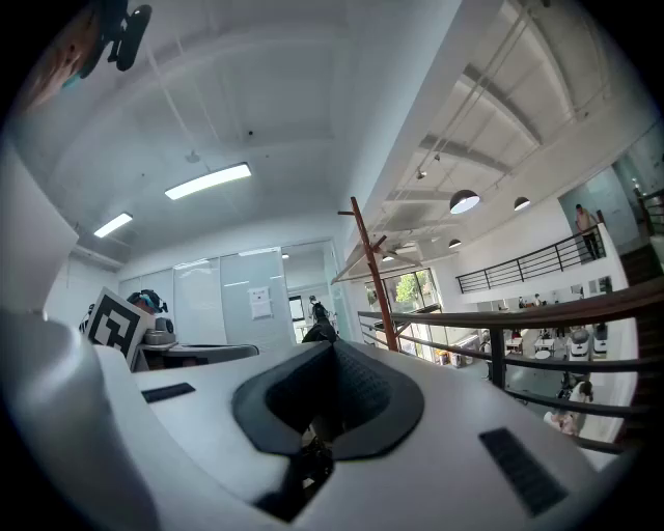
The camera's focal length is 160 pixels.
which of the surface at (362,200) and the surface at (343,198) does the camera see from farther away
Answer: The surface at (343,198)
The surface at (399,159) is how far from the camera?
Answer: 1.05 metres
Depth estimate for the surface at (267,131), please.
Answer: 1.78 metres
What's the depth to the surface at (342,222)?
Answer: 2.65 metres
Tell me how far into the scene the surface at (426,331) sits, measured from the camera.
Answer: 5.31 metres
